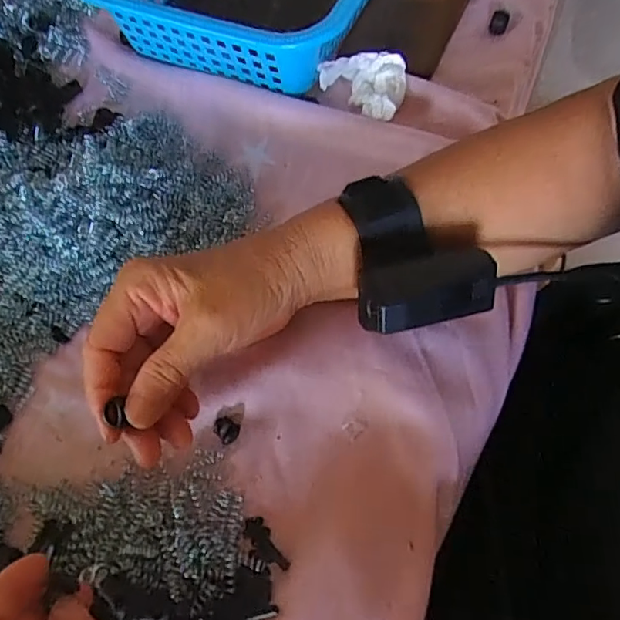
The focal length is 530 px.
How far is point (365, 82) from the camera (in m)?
0.379
